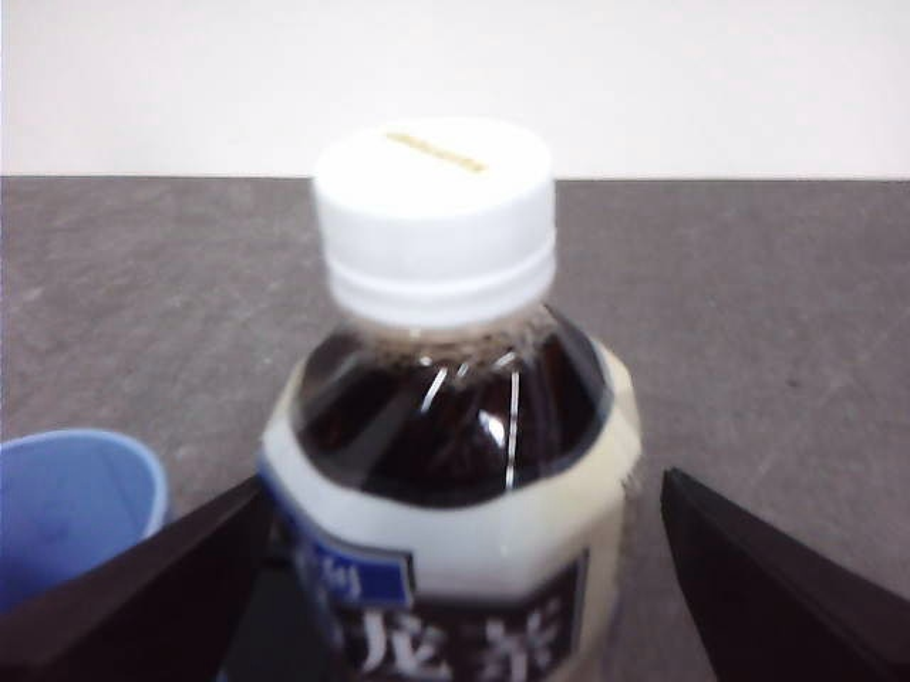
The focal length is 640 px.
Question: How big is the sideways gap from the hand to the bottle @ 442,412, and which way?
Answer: Left by 0.004 metres

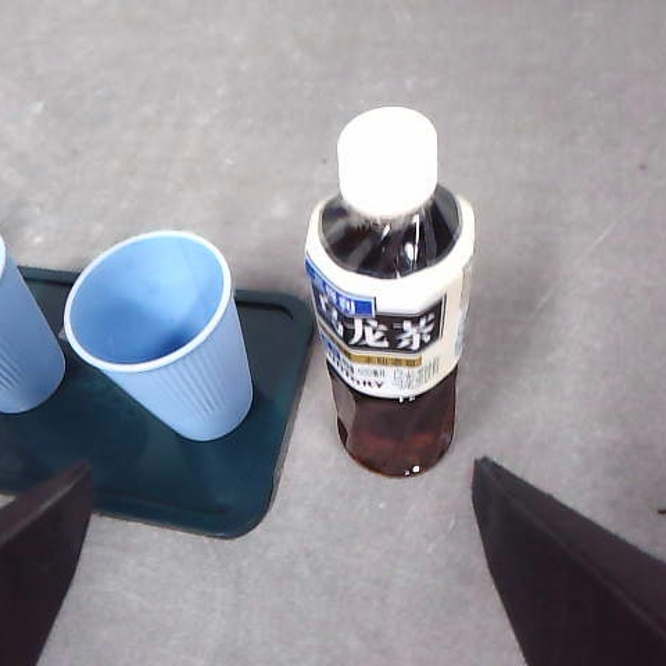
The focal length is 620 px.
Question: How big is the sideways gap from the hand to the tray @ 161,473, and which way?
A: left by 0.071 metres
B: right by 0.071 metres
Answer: A

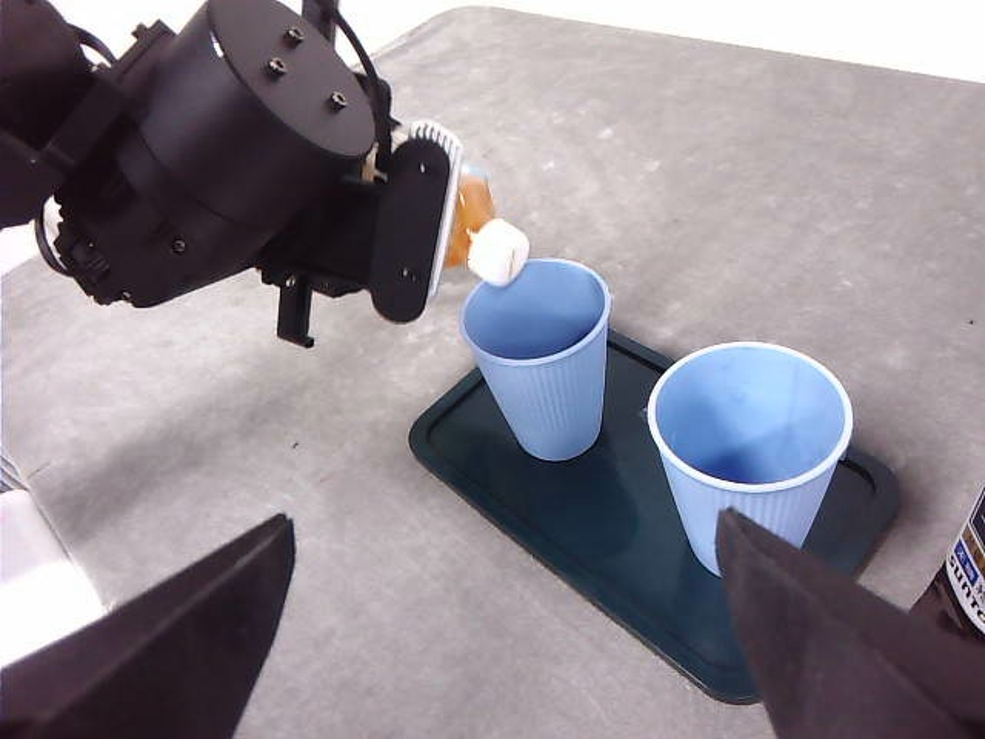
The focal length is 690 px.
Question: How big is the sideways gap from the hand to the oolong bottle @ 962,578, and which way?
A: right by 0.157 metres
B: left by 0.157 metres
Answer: A

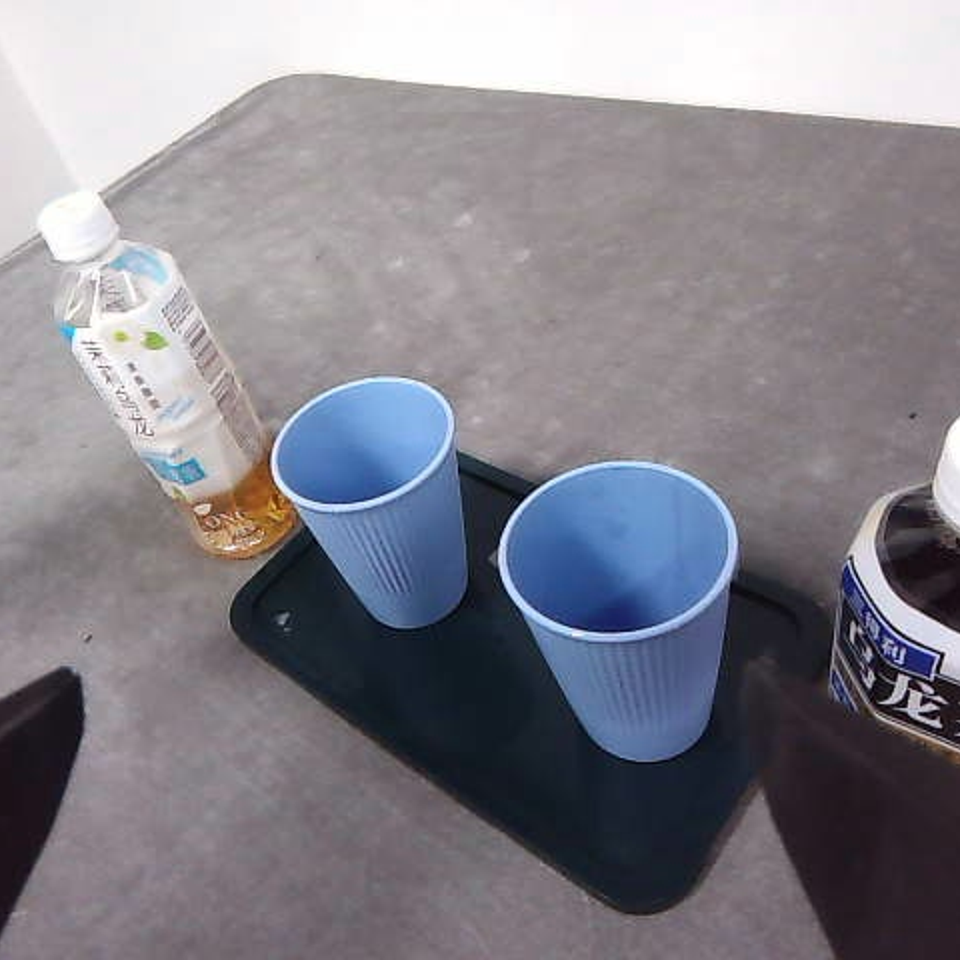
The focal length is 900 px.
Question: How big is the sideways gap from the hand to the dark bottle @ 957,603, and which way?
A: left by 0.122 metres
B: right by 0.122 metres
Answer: B

